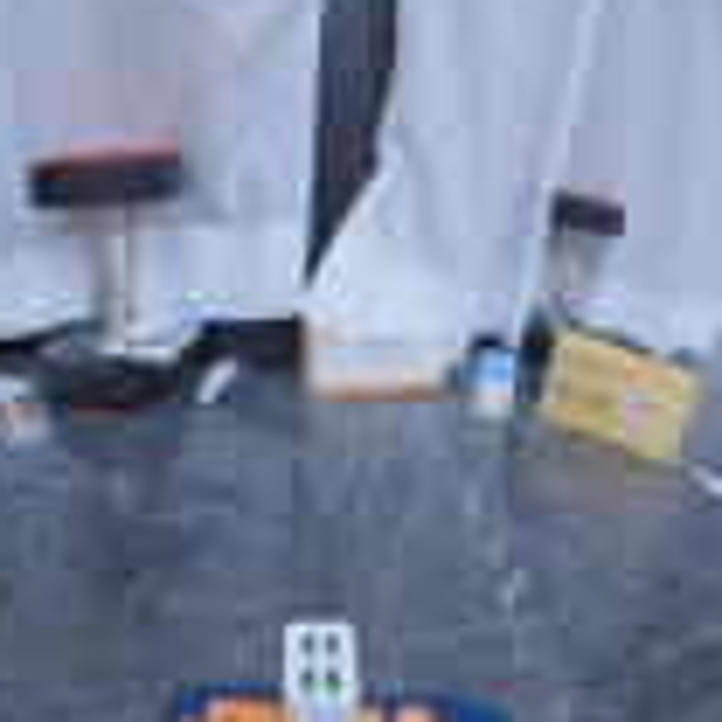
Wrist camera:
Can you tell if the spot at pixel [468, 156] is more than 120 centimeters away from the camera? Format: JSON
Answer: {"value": false}
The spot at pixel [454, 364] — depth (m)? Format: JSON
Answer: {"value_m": 0.788}
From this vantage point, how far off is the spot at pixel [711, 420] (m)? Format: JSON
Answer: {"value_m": 0.817}
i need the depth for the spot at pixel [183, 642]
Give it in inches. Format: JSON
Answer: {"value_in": 12.5}
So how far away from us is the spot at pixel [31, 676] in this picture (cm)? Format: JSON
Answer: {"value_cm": 26.9}
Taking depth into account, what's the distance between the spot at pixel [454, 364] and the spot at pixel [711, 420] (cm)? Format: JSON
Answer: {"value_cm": 42.1}
